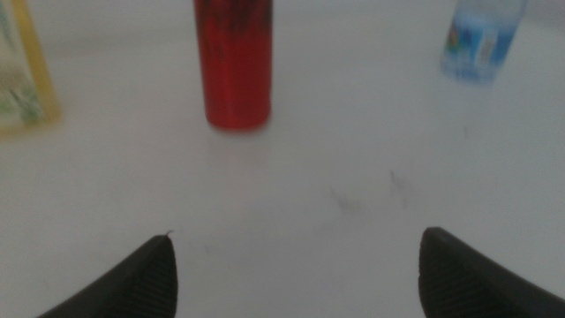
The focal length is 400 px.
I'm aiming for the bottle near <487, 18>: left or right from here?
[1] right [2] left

[1]

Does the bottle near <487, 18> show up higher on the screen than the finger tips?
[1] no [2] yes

[2]

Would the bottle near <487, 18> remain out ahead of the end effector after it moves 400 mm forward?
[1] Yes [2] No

[2]

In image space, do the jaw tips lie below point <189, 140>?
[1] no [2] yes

[2]

